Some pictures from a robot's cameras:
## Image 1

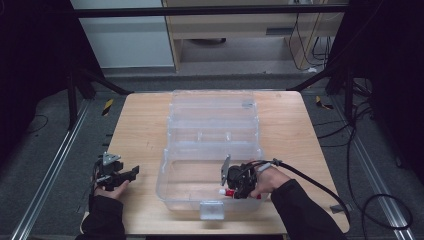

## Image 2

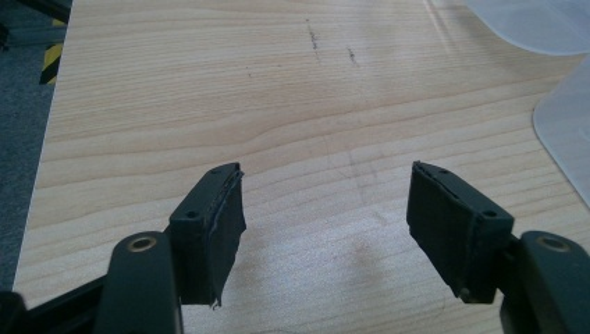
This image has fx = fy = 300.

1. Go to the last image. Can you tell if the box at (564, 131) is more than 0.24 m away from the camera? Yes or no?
no
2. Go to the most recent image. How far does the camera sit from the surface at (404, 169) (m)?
0.148 m
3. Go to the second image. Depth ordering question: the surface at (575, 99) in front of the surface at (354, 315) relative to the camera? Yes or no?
no
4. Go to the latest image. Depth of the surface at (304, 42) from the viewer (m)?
0.189 m
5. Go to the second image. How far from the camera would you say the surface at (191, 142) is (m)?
0.151 m
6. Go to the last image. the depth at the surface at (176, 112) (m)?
0.160 m
